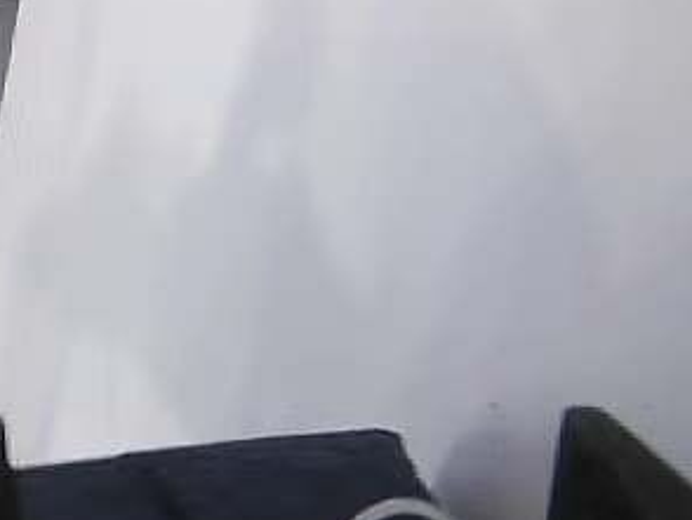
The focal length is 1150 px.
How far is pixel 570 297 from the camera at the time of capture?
0.247m

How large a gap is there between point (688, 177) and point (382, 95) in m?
0.123

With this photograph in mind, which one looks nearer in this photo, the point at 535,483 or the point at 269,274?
the point at 535,483

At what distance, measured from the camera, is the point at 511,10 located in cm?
27.8

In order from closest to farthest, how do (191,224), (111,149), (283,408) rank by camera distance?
(283,408) < (191,224) < (111,149)

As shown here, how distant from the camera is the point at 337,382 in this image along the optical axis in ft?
1.074

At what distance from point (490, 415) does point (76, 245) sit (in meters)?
0.375

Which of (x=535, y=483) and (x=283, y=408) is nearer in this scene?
(x=535, y=483)

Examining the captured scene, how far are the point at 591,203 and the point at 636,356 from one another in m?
0.035

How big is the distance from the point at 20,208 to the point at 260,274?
15.18 inches

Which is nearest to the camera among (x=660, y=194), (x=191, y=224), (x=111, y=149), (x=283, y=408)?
(x=660, y=194)

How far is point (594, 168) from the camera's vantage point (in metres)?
0.246

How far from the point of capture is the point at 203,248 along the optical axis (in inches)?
17.03

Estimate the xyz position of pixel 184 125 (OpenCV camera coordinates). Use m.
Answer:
(-0.066, -0.055, 0.470)

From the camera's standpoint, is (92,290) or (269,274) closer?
(269,274)

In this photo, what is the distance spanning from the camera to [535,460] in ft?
0.815

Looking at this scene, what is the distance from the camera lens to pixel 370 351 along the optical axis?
31.4 centimetres

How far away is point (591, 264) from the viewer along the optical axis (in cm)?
24.2

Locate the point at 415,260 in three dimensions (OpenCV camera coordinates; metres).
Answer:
(0.018, 0.000, 0.301)

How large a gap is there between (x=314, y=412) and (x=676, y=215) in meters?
0.145

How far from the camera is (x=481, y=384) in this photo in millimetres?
270

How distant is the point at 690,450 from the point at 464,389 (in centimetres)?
7.0

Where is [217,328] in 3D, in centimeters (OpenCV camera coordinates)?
(-4.6, 2.4, 41.0)
